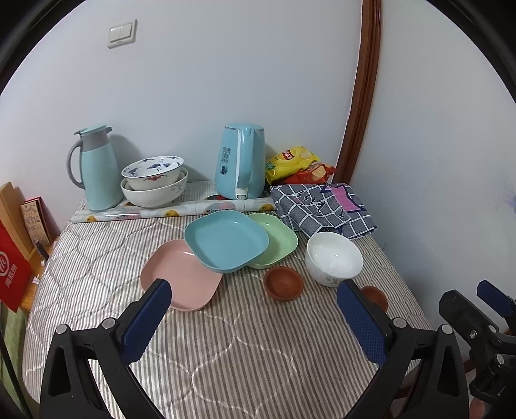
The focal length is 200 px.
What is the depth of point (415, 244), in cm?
44.9
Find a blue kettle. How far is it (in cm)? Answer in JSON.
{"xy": [241, 162], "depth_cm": 42.7}
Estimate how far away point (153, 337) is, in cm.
24.4
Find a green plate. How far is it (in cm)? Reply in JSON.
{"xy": [282, 238], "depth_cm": 44.4}
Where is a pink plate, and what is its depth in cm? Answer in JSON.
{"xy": [194, 284], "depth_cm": 33.1}
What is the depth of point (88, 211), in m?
0.439
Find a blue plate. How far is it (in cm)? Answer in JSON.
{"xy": [224, 240], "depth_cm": 38.1}
